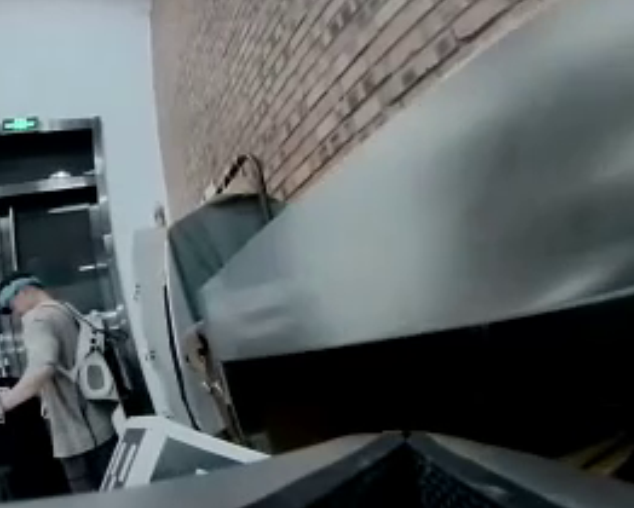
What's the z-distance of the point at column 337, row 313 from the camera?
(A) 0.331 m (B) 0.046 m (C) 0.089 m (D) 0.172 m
D
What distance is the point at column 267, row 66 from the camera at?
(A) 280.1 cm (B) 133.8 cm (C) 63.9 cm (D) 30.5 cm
B
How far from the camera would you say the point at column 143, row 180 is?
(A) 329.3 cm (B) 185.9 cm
A
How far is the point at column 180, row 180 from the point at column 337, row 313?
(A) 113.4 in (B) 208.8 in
A
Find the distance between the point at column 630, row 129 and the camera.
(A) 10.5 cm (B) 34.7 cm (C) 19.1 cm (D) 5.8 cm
D
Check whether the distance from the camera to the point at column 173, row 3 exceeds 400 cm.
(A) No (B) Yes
A
